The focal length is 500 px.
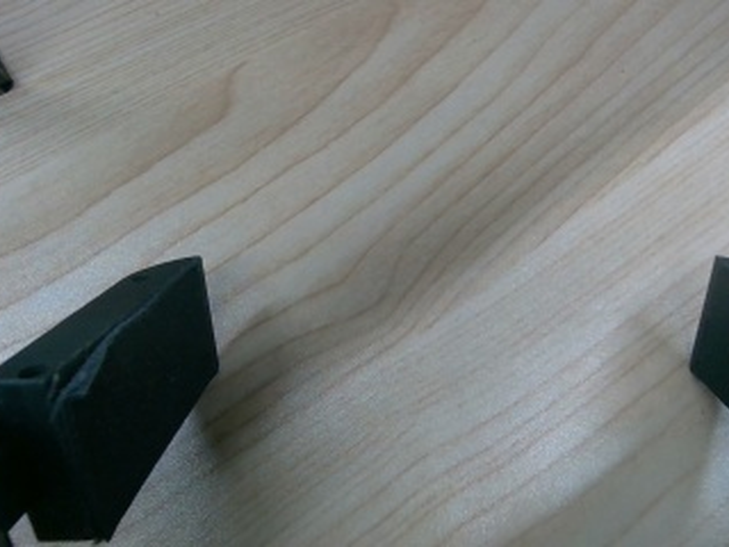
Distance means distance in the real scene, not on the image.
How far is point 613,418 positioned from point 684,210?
67 mm

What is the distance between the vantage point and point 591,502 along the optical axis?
110 millimetres

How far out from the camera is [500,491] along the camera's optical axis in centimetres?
11.3

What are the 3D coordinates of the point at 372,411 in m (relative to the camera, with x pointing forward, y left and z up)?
(0.122, -0.002, -0.034)

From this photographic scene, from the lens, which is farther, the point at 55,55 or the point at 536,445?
the point at 55,55

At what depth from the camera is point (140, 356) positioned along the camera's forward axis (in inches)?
2.88

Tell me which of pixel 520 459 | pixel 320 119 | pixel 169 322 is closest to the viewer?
pixel 169 322

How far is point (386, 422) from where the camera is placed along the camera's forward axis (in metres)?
0.12

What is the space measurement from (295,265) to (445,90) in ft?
0.25

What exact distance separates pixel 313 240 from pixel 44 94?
9.9 centimetres

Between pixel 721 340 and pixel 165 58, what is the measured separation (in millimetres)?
175

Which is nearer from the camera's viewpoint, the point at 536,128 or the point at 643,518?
the point at 643,518

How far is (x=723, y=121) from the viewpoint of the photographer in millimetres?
150

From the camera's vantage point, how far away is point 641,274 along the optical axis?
0.13 meters

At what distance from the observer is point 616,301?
0.13 metres

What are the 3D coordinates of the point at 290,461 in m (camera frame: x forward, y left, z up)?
(0.119, 0.017, -0.045)

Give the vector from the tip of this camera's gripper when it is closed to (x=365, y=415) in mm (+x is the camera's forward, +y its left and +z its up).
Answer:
(10, 20, -27)

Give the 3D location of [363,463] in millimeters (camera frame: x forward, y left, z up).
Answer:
(118, 0, -45)

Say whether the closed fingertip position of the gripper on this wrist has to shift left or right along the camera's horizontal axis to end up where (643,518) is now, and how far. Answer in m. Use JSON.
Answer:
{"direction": "right", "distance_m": 0.044}

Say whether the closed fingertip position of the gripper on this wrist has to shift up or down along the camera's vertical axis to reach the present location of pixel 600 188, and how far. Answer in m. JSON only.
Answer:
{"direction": "up", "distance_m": 0.033}

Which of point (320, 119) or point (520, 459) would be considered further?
point (320, 119)

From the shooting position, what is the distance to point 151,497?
10.4 cm

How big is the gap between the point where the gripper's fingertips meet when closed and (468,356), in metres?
0.02

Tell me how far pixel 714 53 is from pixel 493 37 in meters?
0.08

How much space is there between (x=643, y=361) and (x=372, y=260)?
0.252 feet

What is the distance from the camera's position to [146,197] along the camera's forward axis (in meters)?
0.15

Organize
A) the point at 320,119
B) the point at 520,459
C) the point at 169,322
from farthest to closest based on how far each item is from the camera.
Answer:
the point at 320,119 → the point at 520,459 → the point at 169,322
